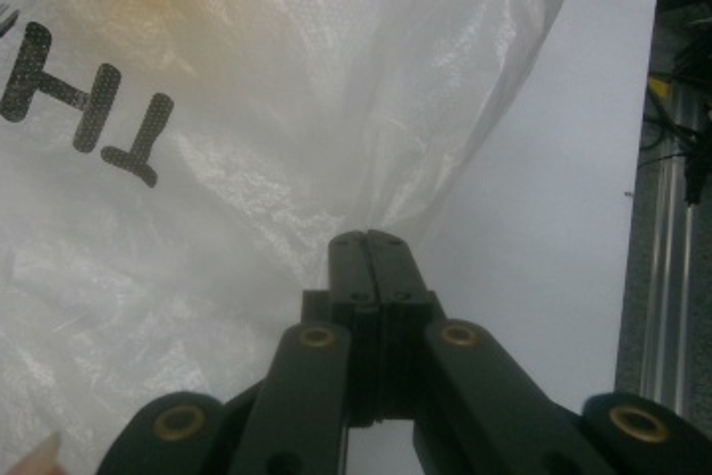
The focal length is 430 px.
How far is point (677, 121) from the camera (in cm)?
98.5
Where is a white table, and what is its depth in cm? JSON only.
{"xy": [560, 198], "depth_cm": 17.1}
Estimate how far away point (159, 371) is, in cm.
14.2
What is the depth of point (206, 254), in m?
0.165
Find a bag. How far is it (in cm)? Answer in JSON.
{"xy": [204, 149], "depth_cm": 17.3}
